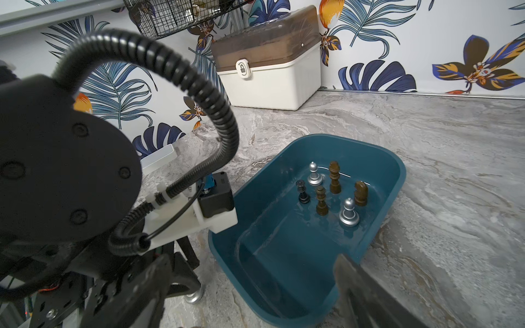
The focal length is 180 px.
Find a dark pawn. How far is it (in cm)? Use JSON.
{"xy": [301, 188], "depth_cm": 28.4}
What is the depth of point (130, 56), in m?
0.063
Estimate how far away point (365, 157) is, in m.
0.274
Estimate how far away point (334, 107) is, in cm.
50.7
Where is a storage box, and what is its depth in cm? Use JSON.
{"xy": [267, 57], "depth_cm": 49.9}
